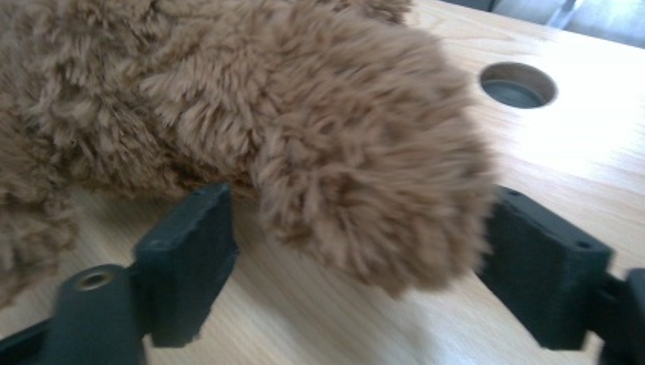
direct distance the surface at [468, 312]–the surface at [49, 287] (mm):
194
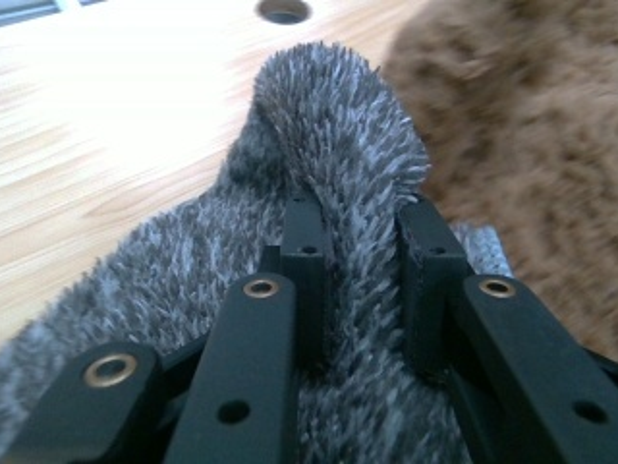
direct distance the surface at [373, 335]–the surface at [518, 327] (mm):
33
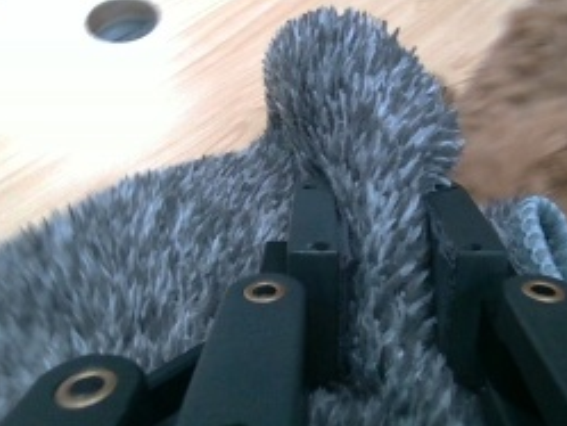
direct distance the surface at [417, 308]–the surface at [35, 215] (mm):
241
